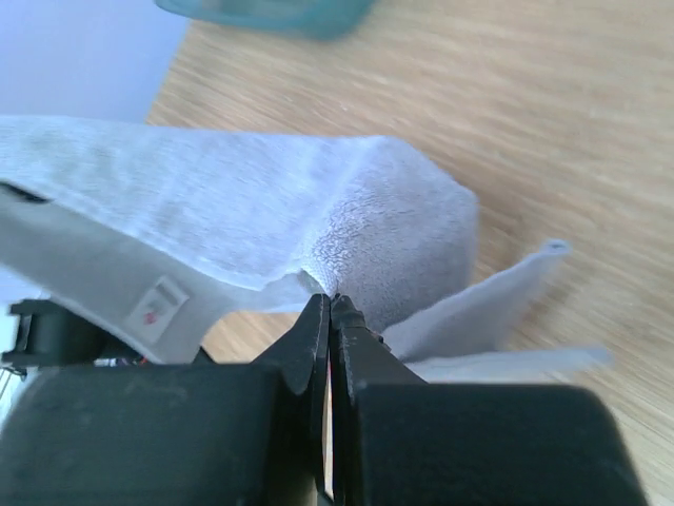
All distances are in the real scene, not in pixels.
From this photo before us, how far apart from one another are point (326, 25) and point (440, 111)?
16.2cm

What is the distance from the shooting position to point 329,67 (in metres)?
0.454

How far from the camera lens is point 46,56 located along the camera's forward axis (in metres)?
0.569

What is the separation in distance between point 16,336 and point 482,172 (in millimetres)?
463

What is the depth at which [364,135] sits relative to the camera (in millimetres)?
411

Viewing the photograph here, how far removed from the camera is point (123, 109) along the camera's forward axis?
2.194 ft

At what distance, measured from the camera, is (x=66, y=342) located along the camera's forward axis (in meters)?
0.416

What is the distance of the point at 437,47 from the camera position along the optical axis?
15.10 inches

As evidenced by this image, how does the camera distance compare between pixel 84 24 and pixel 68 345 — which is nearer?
pixel 68 345

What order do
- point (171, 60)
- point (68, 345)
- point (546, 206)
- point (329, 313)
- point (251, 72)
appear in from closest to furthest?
point (329, 313) → point (546, 206) → point (68, 345) → point (251, 72) → point (171, 60)

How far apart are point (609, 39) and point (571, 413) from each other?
1.215ft

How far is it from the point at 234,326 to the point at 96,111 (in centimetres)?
44.3

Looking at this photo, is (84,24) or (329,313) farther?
(84,24)

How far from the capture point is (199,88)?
58.3cm

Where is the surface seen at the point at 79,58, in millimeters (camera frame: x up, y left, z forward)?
(282, 378, 594)

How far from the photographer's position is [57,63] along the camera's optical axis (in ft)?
1.905

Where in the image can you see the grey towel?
(264, 211)

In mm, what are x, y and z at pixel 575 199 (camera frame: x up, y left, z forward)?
(38, -173, 298)
